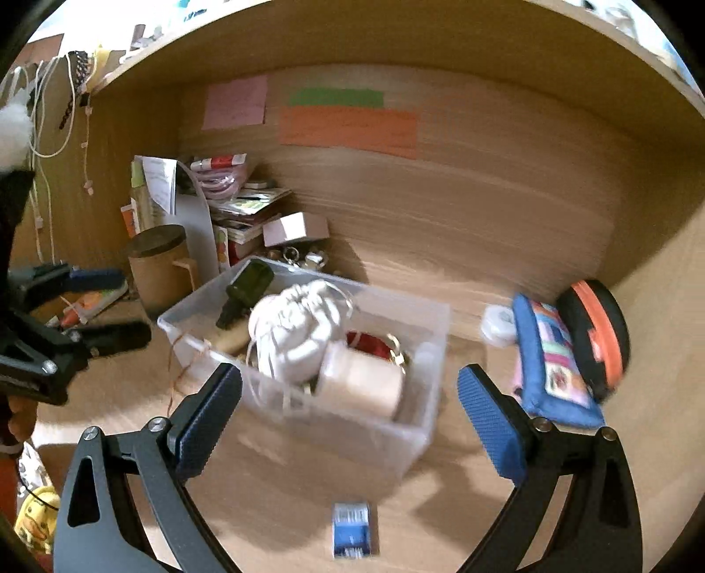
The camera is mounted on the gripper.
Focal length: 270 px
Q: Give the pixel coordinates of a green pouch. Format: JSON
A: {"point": null}
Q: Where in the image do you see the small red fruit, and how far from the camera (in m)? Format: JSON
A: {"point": null, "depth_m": null}
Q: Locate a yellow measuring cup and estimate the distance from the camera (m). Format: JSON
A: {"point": null, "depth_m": null}
Q: I want to know how far the white drawstring pouch at column 295, row 331 is from point column 405, row 486. Give it in m. Format: JSON
A: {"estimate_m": 0.164}
